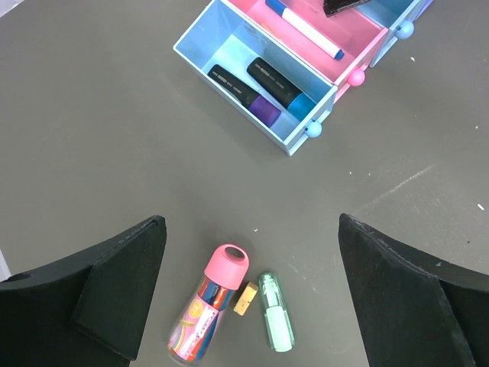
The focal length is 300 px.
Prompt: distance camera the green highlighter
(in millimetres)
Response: 326 mm

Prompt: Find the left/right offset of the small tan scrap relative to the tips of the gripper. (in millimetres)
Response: 1 mm left

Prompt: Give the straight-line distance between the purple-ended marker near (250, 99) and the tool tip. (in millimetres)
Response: 230 mm

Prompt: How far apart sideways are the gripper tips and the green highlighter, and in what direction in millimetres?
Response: 35 mm right

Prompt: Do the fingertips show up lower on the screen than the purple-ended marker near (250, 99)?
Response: yes

